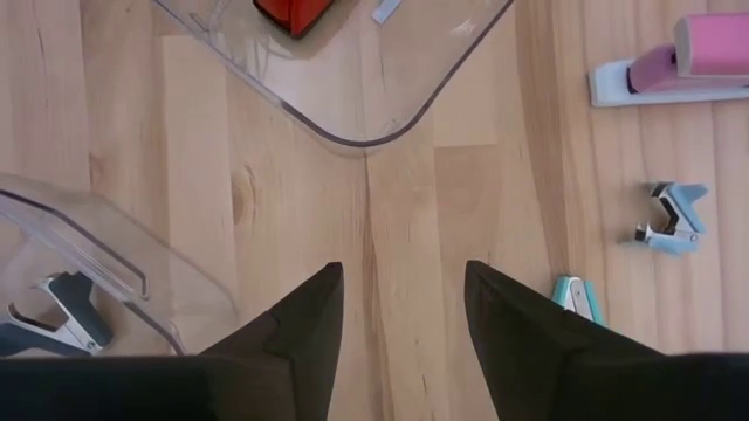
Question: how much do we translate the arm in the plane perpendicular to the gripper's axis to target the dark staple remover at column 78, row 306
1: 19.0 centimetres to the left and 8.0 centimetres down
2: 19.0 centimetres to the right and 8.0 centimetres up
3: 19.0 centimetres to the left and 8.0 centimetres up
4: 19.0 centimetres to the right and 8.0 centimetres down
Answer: 1

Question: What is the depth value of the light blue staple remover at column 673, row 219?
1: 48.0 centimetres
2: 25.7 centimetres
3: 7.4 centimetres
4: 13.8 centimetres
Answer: 2

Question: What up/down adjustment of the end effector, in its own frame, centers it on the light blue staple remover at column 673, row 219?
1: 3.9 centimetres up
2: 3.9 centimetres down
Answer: 2

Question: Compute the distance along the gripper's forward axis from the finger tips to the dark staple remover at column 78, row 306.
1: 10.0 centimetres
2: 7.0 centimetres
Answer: 1

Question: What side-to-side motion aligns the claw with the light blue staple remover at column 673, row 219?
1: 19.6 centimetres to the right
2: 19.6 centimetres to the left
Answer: 1

